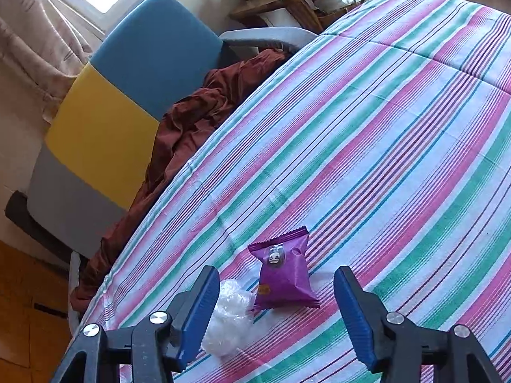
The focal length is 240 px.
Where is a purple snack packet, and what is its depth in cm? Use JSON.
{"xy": [284, 281], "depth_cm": 17.7}
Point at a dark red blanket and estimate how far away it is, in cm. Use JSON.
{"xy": [192, 119], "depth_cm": 51.6}
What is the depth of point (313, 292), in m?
0.186
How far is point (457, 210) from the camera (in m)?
0.146
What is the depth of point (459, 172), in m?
0.154
